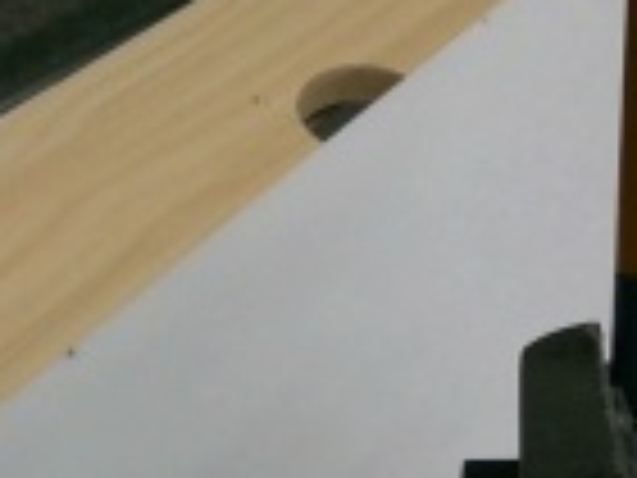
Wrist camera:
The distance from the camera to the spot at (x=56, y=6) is 1481mm.
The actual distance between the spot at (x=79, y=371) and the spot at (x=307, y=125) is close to 136mm.
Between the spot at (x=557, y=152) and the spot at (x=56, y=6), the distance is 1247mm.
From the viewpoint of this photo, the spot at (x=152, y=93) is 385mm away.
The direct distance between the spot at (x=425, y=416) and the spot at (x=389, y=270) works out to 52mm.
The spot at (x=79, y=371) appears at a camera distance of 282mm.
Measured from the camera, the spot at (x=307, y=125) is 378mm away.
